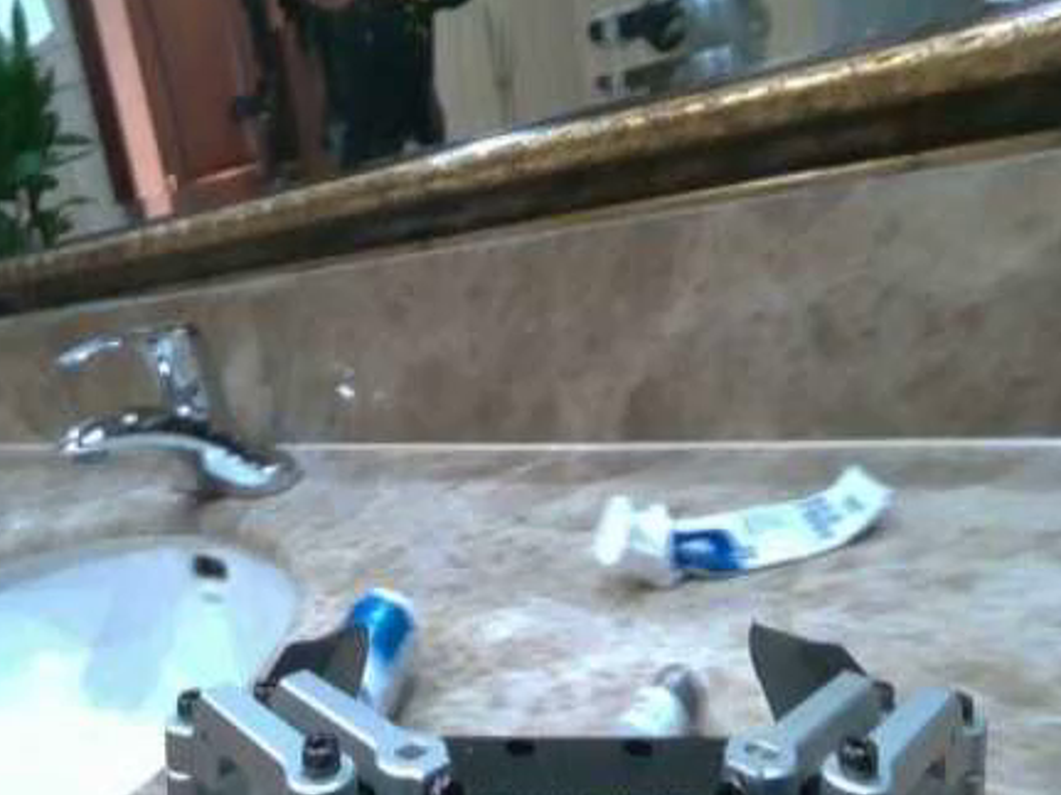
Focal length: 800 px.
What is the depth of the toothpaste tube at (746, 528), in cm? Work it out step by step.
Real size ~ 15.1 cm
Opposite edges: (594, 548), (882, 512)
Size in the image = sqrt((882 - 594)**2 + (548 - 512)**2) = 290 px
Depth = focal length * real size / size in the image = 800 * 15.1 / 290 = 41.7 cm
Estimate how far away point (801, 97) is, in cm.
45.7
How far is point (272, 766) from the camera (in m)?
0.135
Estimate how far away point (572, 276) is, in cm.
57.1
